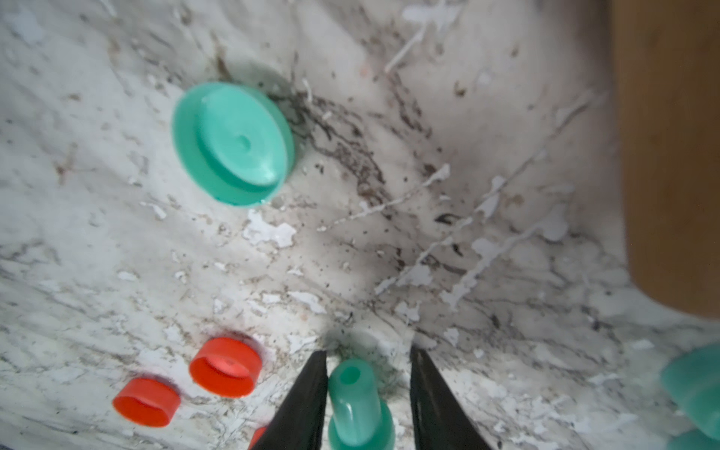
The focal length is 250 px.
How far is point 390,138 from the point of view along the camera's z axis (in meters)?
0.062

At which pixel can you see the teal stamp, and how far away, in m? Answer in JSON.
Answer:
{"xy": [356, 405], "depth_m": 0.085}

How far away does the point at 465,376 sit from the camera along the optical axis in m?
0.102

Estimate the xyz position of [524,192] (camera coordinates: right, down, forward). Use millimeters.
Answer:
(42, -7, 66)

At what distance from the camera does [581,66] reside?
0.172 ft

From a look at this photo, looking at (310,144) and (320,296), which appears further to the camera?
(320,296)

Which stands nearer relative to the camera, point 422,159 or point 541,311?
point 422,159

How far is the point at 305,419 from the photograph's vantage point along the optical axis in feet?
0.223

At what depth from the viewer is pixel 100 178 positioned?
0.236ft

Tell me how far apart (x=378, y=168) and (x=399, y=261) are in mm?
29

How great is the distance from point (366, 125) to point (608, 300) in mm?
92

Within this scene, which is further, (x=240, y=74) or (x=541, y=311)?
(x=541, y=311)

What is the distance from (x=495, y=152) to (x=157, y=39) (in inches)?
3.18

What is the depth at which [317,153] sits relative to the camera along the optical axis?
0.212 feet

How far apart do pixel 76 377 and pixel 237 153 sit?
5.90 inches

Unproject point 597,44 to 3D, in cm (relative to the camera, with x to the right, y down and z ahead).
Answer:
(4.7, -3.4, 5.1)

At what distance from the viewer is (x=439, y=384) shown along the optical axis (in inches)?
2.98

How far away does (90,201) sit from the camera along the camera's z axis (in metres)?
0.076

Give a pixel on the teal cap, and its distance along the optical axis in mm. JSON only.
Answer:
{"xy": [233, 141], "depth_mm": 63}
